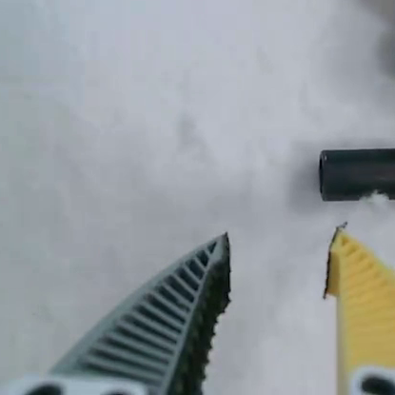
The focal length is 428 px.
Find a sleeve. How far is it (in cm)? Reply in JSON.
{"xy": [373, 174], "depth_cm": 14.2}
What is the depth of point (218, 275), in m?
0.114
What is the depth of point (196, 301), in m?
0.098
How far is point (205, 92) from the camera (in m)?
0.163
